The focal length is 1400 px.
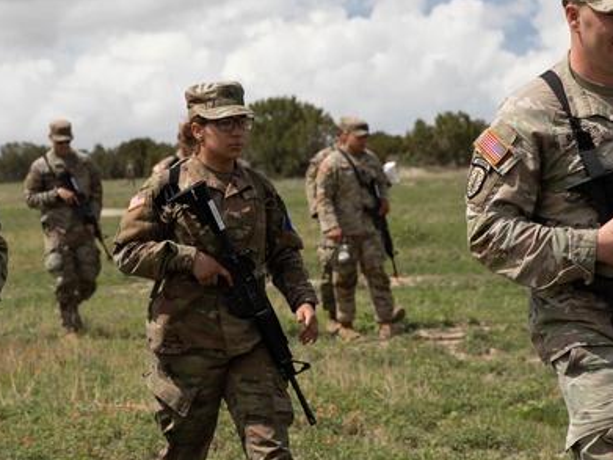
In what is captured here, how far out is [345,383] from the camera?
434 inches

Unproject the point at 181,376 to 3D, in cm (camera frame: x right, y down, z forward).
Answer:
(-57, 66, 632)

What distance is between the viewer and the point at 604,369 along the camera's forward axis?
4.40 m

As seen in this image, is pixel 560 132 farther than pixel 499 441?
No

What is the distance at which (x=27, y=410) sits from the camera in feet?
33.4

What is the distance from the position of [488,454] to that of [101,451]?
2.46m

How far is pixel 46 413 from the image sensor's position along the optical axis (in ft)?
32.9

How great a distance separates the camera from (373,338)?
14534mm

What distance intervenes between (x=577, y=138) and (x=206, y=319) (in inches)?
90.5

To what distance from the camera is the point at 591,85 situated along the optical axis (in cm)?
468

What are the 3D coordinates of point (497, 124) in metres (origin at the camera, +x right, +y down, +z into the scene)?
(0.62, -0.34, 4.62)

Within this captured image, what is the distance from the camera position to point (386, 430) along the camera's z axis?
959 cm

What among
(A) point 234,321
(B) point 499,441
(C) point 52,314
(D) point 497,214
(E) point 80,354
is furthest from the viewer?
(C) point 52,314

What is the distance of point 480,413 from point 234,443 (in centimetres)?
212

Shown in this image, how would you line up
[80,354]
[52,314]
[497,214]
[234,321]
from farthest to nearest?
[52,314] > [80,354] > [234,321] > [497,214]

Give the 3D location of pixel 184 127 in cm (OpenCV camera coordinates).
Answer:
(-72, -60, 820)

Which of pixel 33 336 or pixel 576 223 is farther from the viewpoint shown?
pixel 33 336

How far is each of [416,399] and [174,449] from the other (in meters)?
4.33

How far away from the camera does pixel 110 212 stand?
1598 inches

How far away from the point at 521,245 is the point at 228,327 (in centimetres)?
211

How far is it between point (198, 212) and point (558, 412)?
4585mm

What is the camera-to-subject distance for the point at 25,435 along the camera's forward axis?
9.33 m

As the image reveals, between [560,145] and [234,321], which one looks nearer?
[560,145]
